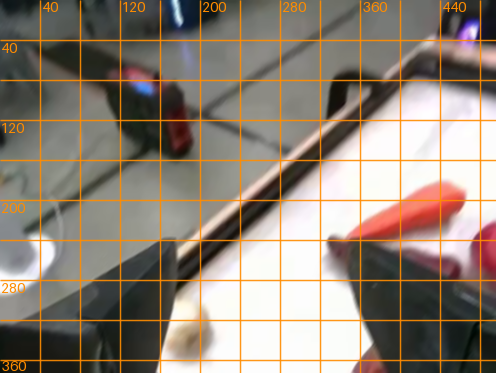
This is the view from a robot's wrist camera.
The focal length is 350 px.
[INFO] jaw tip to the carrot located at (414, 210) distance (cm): 33.2
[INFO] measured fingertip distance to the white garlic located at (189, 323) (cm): 21.8
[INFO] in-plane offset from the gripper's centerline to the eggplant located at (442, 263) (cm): right: 18.7; down: 11.3
